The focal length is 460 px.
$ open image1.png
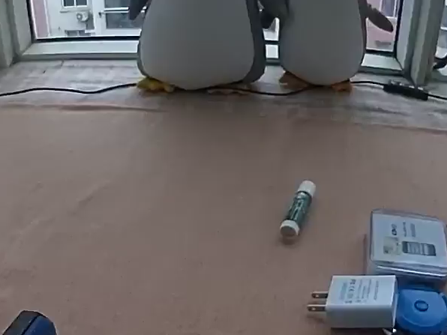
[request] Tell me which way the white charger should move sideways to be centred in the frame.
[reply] left
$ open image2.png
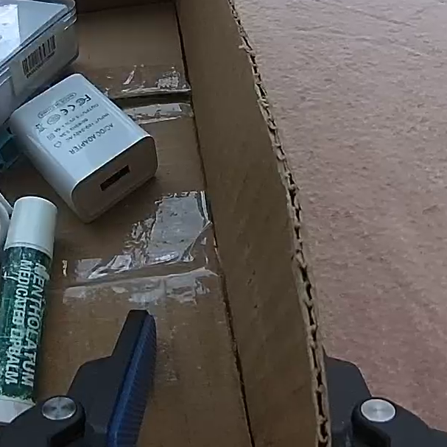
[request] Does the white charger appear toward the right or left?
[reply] left
